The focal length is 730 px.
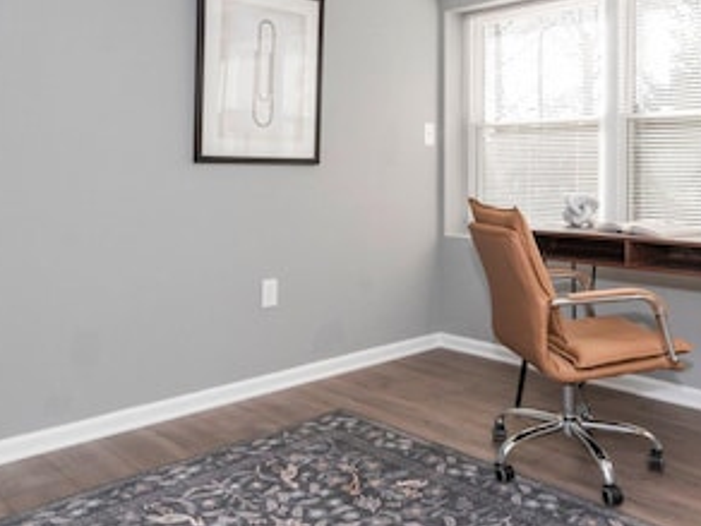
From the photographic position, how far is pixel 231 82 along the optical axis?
3421 millimetres

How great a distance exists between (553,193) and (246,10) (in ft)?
6.30

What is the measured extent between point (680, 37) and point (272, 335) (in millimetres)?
2482

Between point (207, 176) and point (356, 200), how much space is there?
3.07 feet

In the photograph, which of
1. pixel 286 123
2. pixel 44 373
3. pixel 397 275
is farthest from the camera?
pixel 397 275

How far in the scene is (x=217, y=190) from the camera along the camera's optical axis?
347 centimetres

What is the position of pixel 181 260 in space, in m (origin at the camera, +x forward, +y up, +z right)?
(3.39, 0.02, -0.76)

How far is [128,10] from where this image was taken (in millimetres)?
3078

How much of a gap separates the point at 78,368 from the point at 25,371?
8.1 inches

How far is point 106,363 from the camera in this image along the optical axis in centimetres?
320

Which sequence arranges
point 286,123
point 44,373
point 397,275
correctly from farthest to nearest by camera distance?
point 397,275
point 286,123
point 44,373

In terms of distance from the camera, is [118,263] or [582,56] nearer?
[118,263]

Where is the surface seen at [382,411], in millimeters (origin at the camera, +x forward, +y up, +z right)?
(3411, -673, 158)

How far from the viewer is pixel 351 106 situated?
395cm

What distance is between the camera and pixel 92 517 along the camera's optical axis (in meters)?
2.45

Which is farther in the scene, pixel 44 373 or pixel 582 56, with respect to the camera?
pixel 582 56

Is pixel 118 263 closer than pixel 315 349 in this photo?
Yes

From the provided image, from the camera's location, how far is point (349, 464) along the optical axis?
281cm

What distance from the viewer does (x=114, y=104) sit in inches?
122

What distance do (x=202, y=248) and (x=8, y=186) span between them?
89 centimetres

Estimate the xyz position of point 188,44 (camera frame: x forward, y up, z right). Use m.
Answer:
(3.27, 0.99, -0.72)

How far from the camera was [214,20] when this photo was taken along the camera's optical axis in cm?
332

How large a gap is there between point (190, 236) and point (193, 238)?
17 millimetres
